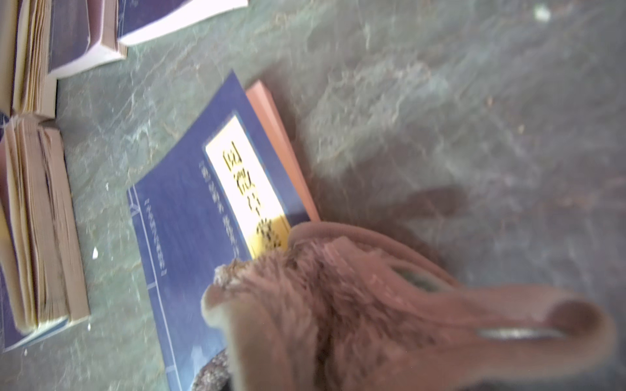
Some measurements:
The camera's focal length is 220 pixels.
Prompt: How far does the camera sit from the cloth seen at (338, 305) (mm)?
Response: 70 mm

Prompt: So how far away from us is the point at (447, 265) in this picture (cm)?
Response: 9.1 cm

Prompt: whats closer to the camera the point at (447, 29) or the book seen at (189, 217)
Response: The point at (447, 29)

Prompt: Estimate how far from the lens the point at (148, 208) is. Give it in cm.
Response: 15.9 cm

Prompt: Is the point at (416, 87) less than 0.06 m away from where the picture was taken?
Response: No

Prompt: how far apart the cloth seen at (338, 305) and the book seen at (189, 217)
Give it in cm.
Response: 11.2 cm

